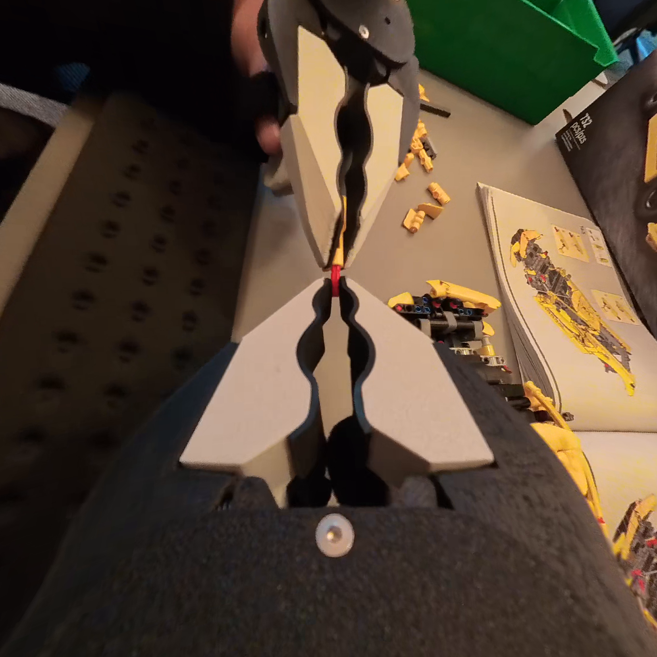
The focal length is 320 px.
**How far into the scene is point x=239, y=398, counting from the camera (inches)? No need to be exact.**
Looks like 3 inches.

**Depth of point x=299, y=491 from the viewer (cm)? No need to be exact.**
Roughly 19 centimetres from the viewpoint.

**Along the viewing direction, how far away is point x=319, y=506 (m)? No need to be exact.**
It's roughly 0.19 metres from the lens.

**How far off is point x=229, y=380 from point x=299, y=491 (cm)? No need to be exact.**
Looks like 13 centimetres.

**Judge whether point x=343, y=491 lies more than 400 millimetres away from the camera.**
No.

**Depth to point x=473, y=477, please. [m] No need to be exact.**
Roughly 0.06 metres from the viewpoint.

